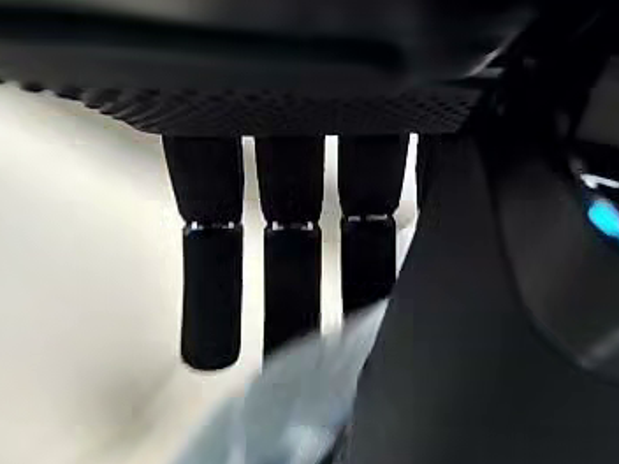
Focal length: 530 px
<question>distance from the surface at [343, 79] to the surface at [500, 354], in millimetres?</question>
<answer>41 mm</answer>
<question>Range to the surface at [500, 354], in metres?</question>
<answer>0.070 m</answer>
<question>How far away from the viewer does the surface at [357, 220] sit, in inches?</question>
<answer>6.0 in</answer>
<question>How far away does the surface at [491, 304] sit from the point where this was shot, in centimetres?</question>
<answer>7.0 cm</answer>
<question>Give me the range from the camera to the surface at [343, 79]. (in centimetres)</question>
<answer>6.9 cm</answer>
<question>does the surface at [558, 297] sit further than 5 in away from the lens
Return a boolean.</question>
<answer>false</answer>
